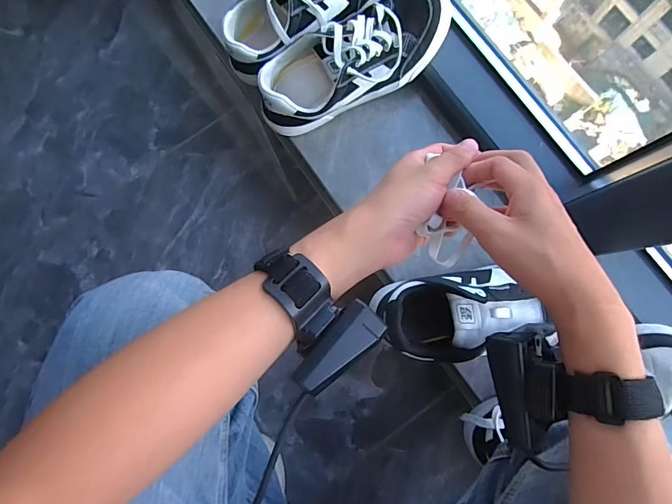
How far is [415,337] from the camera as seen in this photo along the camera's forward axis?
0.543 m

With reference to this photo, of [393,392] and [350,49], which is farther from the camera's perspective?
[393,392]

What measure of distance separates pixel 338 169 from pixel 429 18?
0.227 metres

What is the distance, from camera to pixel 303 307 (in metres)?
0.281

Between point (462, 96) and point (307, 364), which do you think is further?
point (462, 96)

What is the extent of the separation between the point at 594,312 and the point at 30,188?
871 mm

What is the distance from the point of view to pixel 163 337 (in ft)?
0.824

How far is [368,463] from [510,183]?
550 millimetres

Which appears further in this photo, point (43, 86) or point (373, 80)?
point (43, 86)

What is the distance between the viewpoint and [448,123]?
59.6 centimetres

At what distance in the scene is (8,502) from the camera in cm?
20.5

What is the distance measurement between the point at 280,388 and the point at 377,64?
0.511 meters

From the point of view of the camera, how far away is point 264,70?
1.709 feet

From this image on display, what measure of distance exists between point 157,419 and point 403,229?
199mm

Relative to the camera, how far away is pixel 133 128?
760mm

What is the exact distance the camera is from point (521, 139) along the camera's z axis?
1.817 ft

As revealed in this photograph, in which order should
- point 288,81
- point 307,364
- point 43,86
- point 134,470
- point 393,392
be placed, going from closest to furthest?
point 134,470, point 307,364, point 288,81, point 393,392, point 43,86

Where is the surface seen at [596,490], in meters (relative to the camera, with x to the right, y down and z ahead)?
(0.150, 0.137, 0.249)

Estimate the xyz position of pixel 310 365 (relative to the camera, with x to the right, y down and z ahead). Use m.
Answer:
(-0.017, 0.075, 0.289)

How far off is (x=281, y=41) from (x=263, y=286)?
39.5 cm

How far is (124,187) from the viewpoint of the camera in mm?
753

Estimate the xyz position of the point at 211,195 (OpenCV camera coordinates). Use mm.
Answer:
(-214, -100, 739)

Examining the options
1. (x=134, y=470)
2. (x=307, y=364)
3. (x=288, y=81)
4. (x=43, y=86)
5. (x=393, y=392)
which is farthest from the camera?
(x=43, y=86)
